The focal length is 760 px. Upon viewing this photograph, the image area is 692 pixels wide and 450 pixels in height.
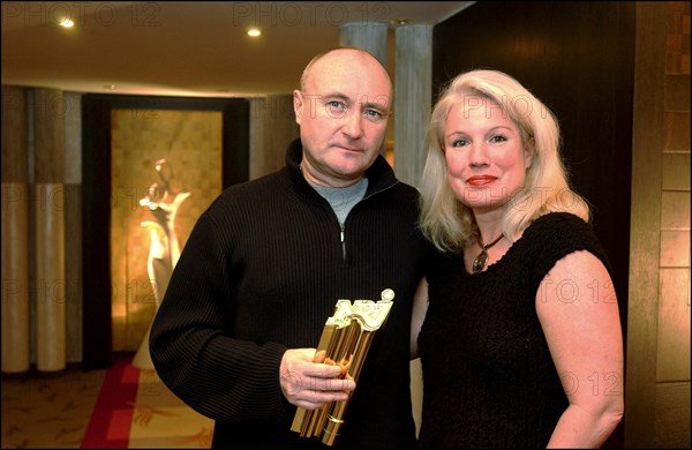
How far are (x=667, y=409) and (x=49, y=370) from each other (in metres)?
6.50

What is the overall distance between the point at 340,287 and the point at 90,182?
689 cm

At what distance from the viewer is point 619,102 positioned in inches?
101

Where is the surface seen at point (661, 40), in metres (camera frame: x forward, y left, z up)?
(2.52, -1.04, 0.61)

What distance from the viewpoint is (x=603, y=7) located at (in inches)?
105

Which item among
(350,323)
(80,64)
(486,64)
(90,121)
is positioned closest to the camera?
(350,323)

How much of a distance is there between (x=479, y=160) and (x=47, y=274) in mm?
7026

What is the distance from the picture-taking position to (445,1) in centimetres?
374

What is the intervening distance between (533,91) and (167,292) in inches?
80.2

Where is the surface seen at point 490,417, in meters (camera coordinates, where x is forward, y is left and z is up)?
(1.38, -0.26, -0.35)

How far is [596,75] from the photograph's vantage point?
271 cm

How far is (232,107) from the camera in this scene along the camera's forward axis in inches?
272

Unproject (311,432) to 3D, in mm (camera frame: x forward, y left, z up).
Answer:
(1344, 60, -365)

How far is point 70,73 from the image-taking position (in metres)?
6.32

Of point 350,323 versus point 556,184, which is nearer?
point 350,323

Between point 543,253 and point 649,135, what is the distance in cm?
141

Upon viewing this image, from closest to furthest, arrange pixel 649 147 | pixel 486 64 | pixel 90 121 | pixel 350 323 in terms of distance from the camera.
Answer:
pixel 350 323
pixel 649 147
pixel 486 64
pixel 90 121

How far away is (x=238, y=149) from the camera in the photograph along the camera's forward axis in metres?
7.03

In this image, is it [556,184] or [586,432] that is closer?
[586,432]

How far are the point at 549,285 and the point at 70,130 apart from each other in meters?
7.53

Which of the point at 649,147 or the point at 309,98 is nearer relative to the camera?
the point at 309,98

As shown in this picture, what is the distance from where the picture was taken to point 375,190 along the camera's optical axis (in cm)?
169

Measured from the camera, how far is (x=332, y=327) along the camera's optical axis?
4.02 ft
